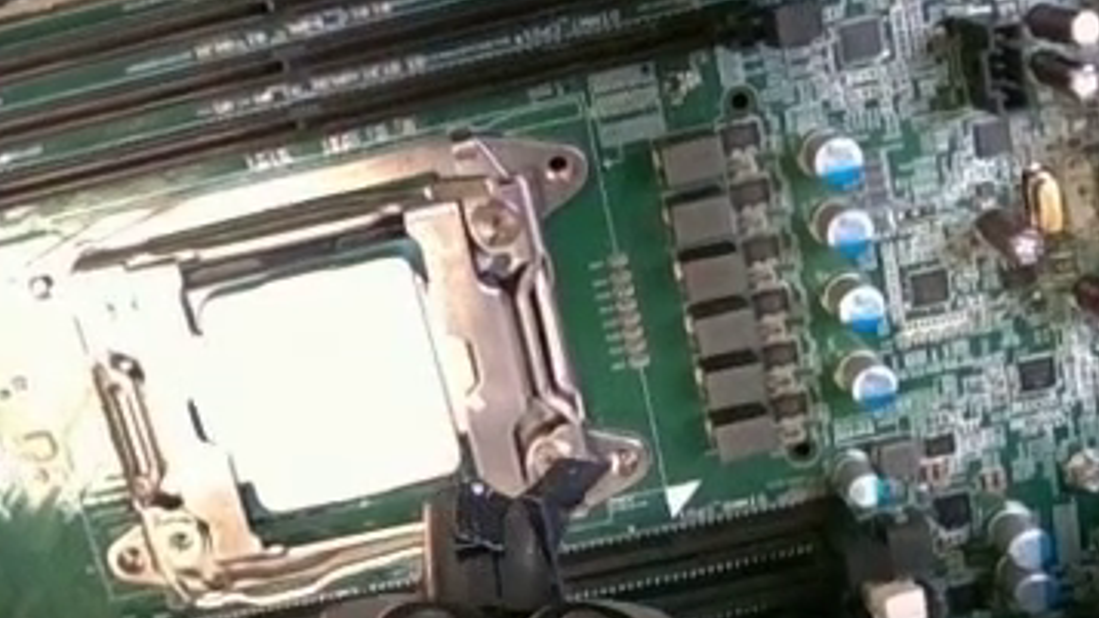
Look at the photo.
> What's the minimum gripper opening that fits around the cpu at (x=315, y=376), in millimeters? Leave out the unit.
43
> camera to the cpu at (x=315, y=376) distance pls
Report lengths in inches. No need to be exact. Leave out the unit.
8
